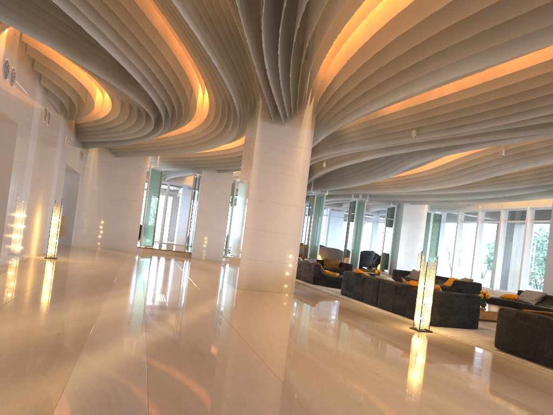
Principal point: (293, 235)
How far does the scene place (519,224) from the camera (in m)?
18.6

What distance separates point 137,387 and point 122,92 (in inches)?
300

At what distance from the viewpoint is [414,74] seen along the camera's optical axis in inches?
266

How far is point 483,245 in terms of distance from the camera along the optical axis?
2042cm

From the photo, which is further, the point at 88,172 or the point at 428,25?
the point at 88,172

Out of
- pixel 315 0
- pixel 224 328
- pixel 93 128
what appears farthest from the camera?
pixel 93 128

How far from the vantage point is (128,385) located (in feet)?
10.5

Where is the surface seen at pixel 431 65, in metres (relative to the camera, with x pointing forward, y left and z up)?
(6.40, -1.85, 2.26)

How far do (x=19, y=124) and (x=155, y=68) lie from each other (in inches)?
110

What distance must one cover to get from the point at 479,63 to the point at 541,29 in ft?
2.71

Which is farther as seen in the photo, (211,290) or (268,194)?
(268,194)

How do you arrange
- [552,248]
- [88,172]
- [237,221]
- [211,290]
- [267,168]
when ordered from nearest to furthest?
[211,290]
[267,168]
[237,221]
[552,248]
[88,172]

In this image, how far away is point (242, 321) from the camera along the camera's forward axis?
6.15 metres

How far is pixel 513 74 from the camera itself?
7133 mm

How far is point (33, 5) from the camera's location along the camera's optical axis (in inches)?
254

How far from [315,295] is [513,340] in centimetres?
507

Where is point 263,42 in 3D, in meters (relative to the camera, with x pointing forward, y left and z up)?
(6.11, 0.37, 2.45)

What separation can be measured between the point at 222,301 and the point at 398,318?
3088 mm

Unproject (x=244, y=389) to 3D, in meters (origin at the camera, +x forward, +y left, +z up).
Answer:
(3.41, 0.35, -1.10)

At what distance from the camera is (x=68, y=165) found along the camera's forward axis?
577 inches

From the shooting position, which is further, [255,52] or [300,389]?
[255,52]

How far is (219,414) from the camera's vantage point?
113 inches

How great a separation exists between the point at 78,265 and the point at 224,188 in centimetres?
938
